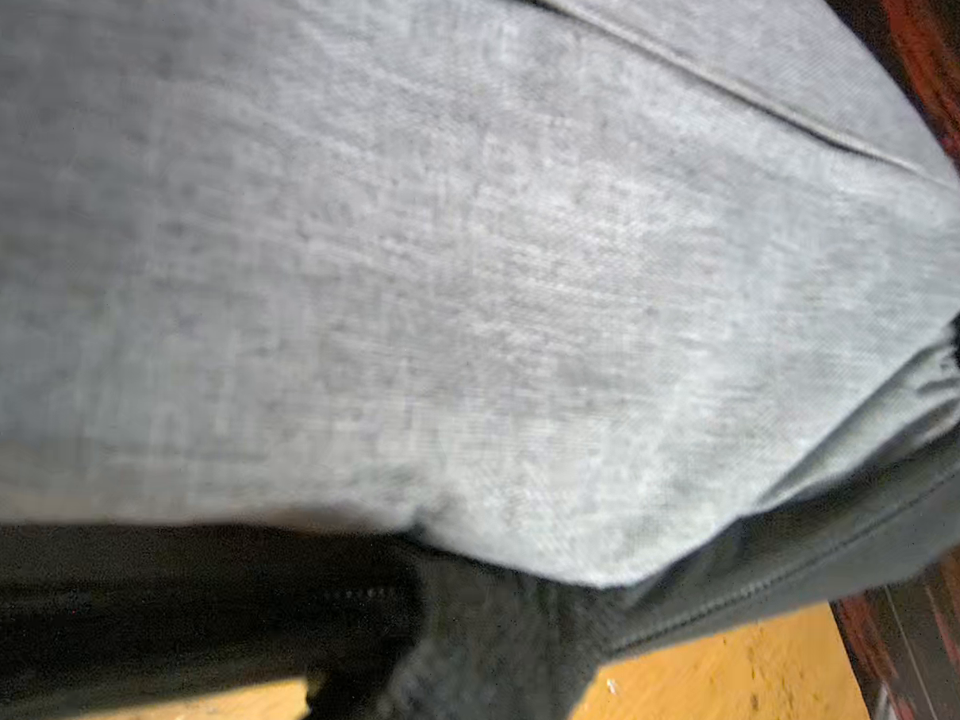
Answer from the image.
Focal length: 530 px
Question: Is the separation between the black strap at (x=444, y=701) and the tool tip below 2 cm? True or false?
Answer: false

